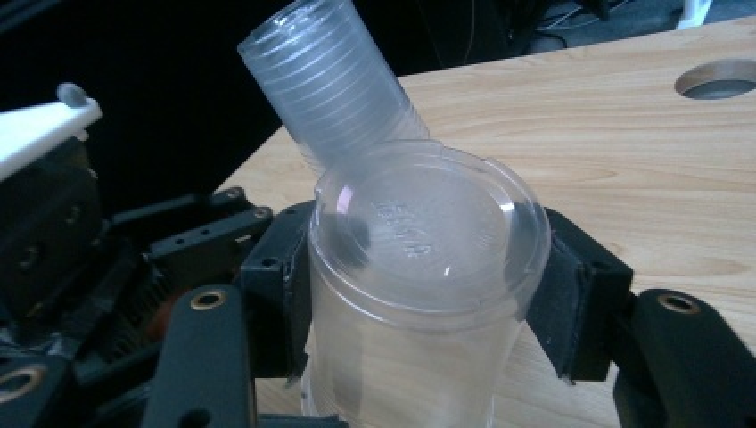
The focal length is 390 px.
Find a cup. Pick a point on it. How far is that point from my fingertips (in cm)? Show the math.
Where the fingertips would meet: at (408, 236), depth ≈ 11.2 cm
Cup: at (428, 223), depth ≈ 9.0 cm
Ahead = object depth - fingertip depth = 9.0 - 11.2 = -2.2 cm
Right of the fingertips ≈ 0.3 cm
Down from the fingertips ≈ -0.4 cm
Distance = √(ahead² + right² + down²) = √((-2.2)² + 0.3² + (-0.4)²) = 2.3 cm
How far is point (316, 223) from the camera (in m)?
0.087
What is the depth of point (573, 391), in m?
0.181
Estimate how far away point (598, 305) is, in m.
0.073
